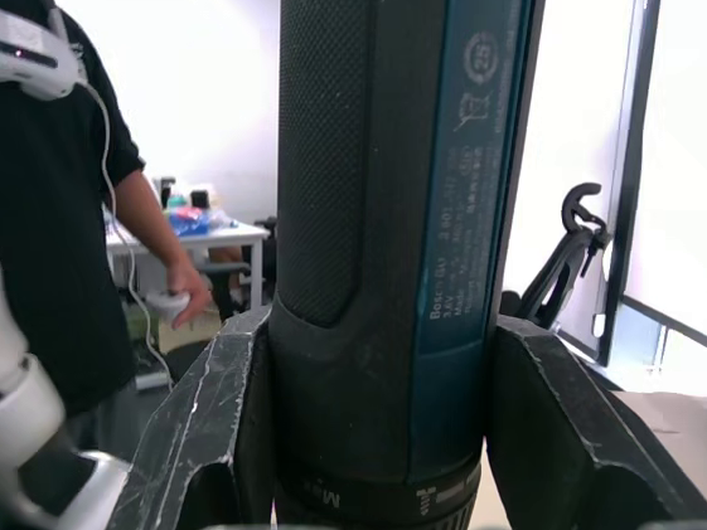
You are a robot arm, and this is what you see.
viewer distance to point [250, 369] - 0.070 metres
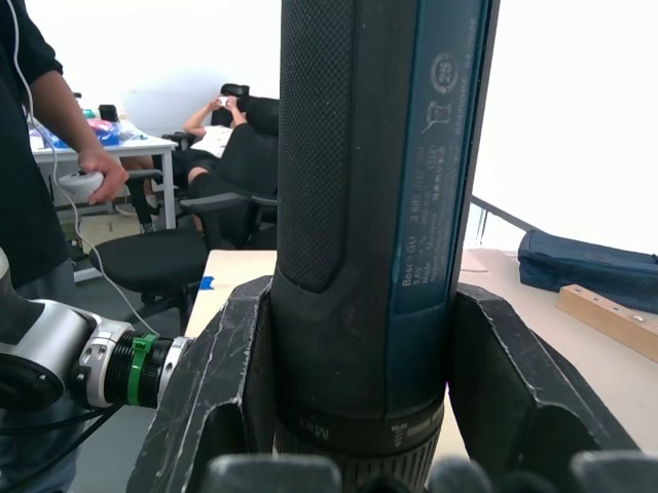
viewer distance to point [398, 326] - 0.068 metres
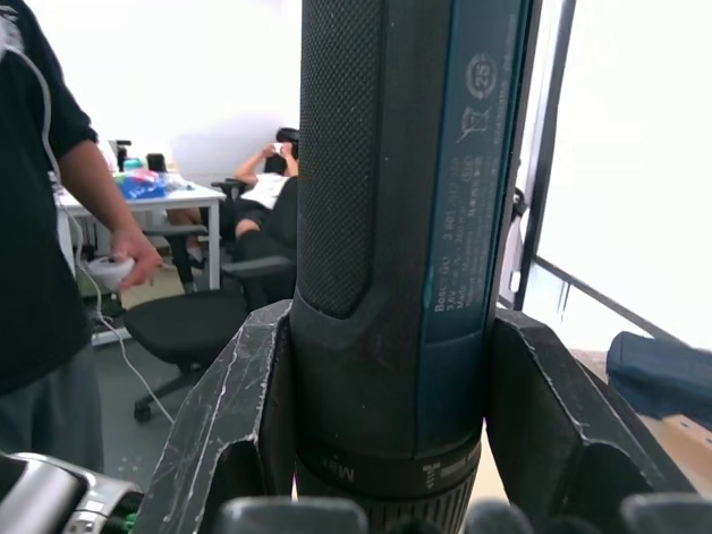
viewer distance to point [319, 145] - 0.066 metres
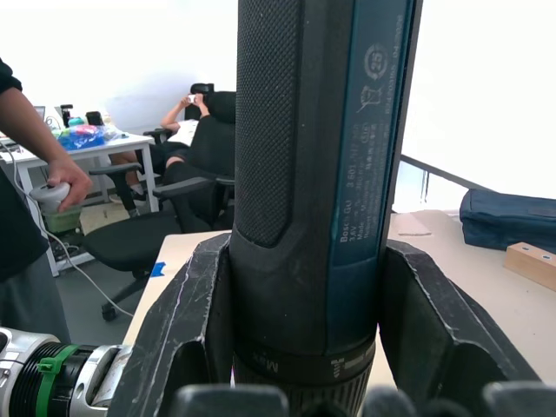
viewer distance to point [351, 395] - 0.082 metres
